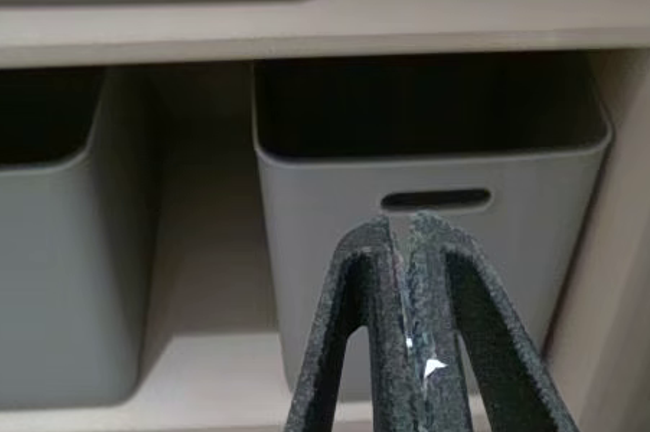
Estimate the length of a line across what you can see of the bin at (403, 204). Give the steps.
Actual size ≈ 23.6 cm
Edge pixels: (265, 222), (592, 181)
Size in pixels = √((592 - 265)² + (222 - 181)²) = 330 px
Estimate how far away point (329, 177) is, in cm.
65.0
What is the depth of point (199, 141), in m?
1.112
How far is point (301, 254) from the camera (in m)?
0.707
